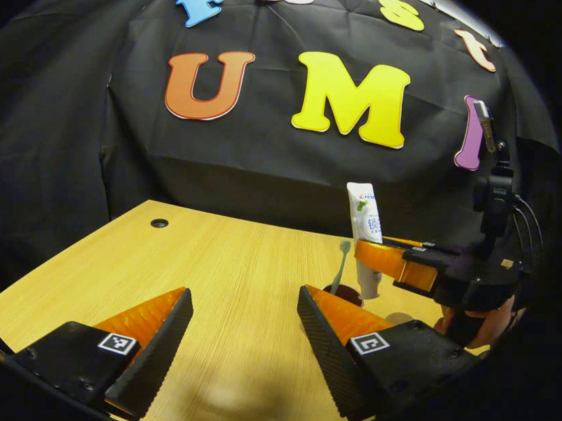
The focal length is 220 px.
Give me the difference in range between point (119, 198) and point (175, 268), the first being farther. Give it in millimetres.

229

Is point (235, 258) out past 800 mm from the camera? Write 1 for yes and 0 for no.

0

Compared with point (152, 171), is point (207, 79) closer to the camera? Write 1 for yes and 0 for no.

1

